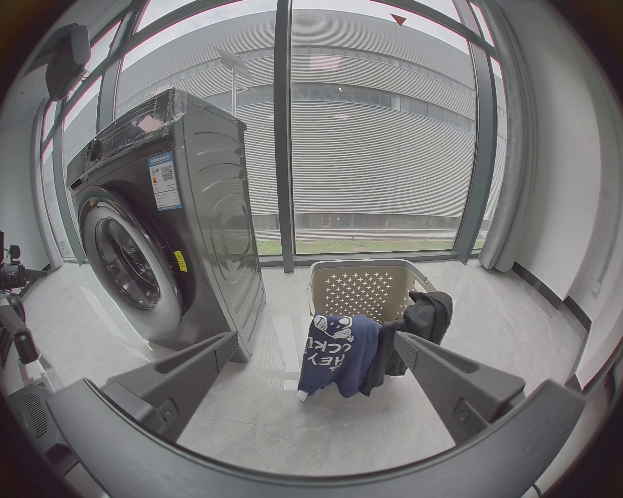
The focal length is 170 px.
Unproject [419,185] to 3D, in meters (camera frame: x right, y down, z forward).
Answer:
(0.769, -0.455, 1.040)

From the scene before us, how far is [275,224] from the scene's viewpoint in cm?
111.4

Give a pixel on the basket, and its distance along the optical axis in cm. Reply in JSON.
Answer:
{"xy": [363, 288], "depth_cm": 62.5}

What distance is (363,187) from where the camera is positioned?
1.044 meters

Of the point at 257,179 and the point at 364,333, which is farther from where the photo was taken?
the point at 257,179

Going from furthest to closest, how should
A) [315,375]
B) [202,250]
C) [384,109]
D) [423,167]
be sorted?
[423,167] → [384,109] → [315,375] → [202,250]

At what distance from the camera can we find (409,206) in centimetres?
110.8

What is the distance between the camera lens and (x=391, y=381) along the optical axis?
482 mm

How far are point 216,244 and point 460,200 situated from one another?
167.6cm

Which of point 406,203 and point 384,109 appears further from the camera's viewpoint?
point 406,203

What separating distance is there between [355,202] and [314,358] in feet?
3.167

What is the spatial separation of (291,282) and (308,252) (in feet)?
0.995

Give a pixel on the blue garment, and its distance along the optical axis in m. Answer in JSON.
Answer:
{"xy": [338, 354], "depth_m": 0.359}

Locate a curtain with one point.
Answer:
(512,195)

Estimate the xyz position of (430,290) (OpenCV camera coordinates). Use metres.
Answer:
(0.365, 0.130, 0.447)

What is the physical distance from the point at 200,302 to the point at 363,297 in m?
0.566

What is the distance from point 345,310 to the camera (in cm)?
67.8

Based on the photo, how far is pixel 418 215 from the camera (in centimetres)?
114.4

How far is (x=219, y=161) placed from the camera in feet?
1.264

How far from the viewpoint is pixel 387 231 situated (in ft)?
3.923
